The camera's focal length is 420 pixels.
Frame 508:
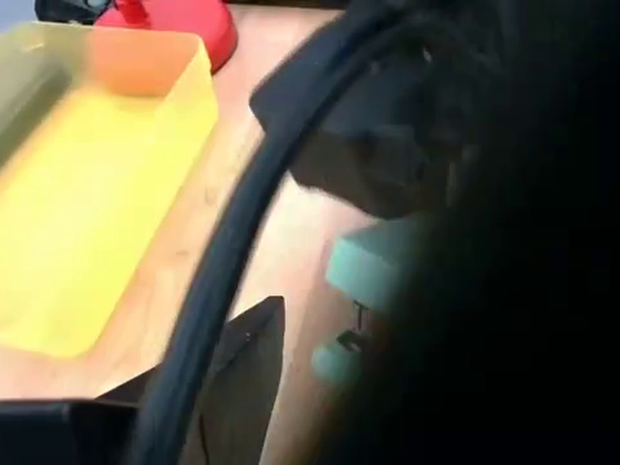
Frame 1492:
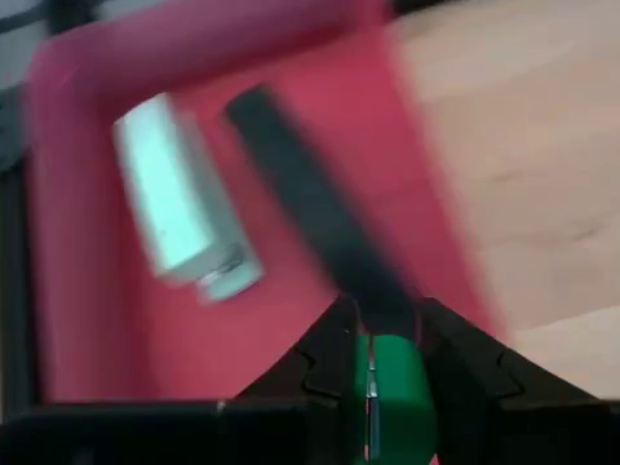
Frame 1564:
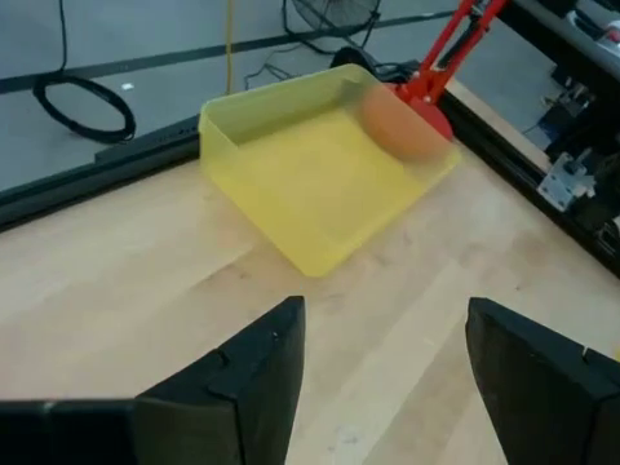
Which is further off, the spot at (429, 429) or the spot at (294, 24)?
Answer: the spot at (294, 24)
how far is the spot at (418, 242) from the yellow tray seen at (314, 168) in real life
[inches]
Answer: 5.7 inches
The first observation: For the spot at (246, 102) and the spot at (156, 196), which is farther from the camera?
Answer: the spot at (246, 102)
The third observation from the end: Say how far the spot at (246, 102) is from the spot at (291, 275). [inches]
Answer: 7.2 inches
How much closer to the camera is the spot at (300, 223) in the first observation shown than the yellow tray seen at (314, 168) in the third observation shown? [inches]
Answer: 7.0 inches
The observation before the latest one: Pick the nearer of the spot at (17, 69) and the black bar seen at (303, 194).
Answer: the black bar seen at (303, 194)
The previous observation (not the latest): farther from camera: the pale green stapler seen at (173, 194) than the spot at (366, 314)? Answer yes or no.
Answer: yes
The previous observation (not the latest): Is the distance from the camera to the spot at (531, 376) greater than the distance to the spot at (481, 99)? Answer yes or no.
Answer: no
